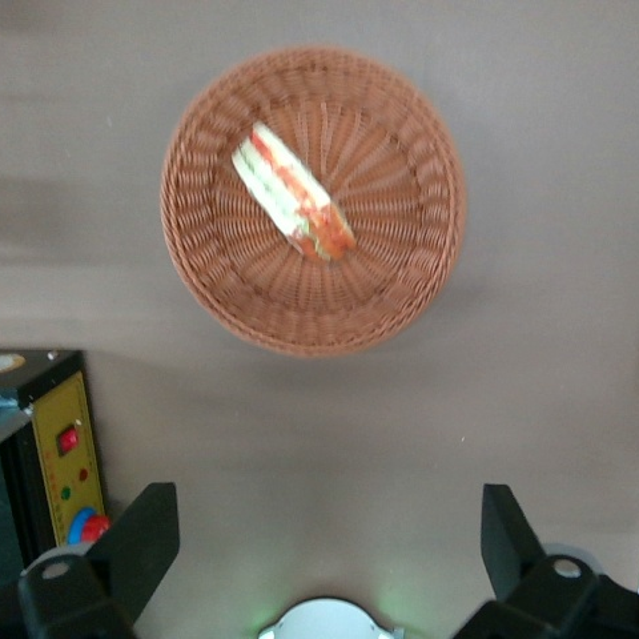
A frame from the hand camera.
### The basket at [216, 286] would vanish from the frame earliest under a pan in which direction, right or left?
right

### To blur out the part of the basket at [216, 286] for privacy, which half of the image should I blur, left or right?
left

